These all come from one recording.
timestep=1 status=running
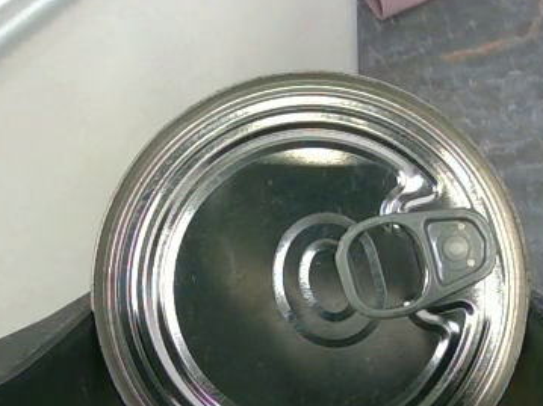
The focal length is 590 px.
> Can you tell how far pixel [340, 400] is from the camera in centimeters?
That's 11.3 cm.
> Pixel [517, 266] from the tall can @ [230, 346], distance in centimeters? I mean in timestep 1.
approx 5.9 cm
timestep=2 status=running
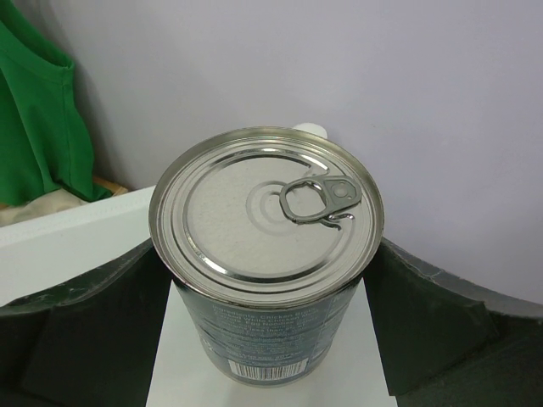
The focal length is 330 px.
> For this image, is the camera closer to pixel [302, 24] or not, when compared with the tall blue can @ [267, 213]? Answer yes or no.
No.
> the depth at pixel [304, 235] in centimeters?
Around 11.8 cm.
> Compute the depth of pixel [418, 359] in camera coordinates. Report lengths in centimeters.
Close to 9.1 cm.
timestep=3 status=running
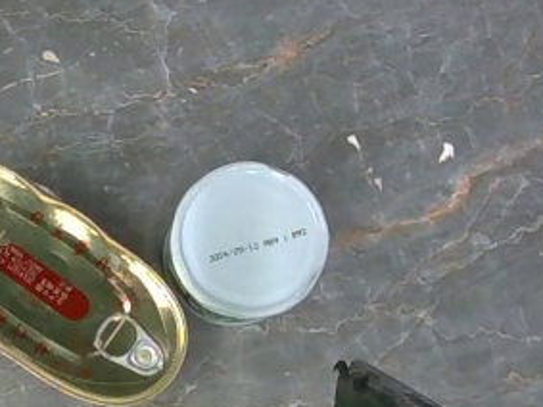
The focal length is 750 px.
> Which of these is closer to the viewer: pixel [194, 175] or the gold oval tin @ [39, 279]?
The gold oval tin @ [39, 279] is the nearer one.
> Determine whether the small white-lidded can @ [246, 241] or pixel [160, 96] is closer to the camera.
The small white-lidded can @ [246, 241], it seems.
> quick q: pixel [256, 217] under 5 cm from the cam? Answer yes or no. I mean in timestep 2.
No.
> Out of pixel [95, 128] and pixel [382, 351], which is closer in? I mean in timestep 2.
Going with pixel [382, 351].
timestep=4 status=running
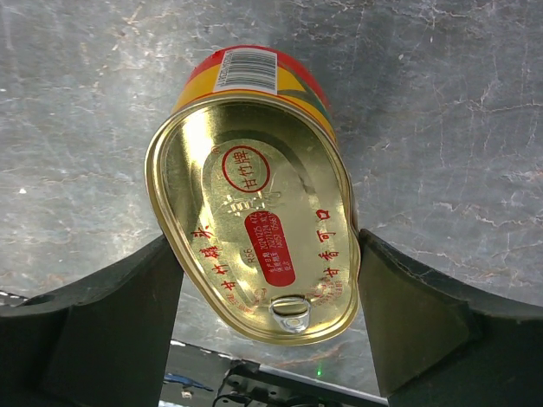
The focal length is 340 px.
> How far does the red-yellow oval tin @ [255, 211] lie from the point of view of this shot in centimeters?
Maybe 11.8 cm.
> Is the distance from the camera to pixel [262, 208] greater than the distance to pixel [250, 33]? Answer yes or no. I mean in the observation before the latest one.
No.
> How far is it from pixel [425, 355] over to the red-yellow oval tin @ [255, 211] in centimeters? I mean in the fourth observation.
It's about 6.6 cm.
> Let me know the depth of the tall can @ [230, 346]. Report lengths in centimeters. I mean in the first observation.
11.6 cm.
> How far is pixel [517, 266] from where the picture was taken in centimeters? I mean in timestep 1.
Maybe 11.3 cm.
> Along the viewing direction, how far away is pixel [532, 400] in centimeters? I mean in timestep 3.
It's roughly 39.1 cm from the lens.
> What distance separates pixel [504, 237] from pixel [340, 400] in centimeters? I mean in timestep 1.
Best guess: 4.6 cm.
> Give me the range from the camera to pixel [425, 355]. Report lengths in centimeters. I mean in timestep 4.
8.0 cm.
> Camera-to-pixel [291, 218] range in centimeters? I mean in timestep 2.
Close to 12.1 cm.
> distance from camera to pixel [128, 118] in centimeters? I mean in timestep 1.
I'd estimate 26.6 cm.
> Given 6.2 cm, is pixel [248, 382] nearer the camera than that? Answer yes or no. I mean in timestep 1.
No.
